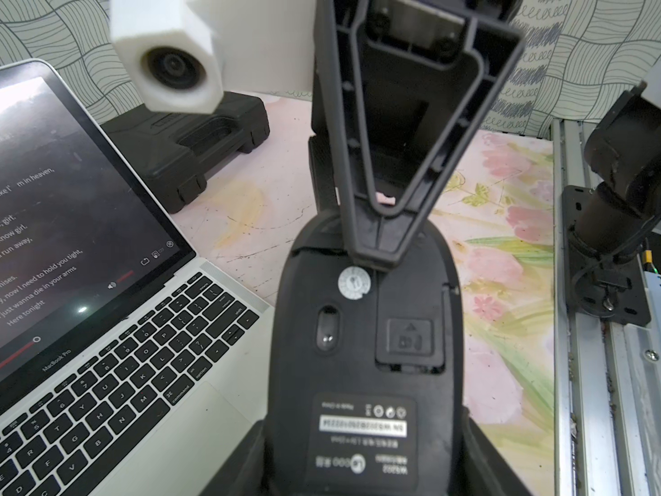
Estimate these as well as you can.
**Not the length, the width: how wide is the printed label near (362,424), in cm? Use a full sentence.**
The width across the printed label near (362,424) works out to 2.7 cm.

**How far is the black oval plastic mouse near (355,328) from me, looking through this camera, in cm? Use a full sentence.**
From where the picture was taken, the black oval plastic mouse near (355,328) is about 8.8 cm away.

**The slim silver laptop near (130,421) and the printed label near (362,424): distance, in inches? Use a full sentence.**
The straight-line distance between the slim silver laptop near (130,421) and the printed label near (362,424) is 10.4 in.

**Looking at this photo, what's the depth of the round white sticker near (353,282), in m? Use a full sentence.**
The distance from the camera to the round white sticker near (353,282) is 0.093 m.

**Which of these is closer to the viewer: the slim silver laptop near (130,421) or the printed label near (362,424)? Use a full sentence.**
Looking at the slim silver laptop near (130,421) and the printed label near (362,424), the camera sits closer to the printed label.

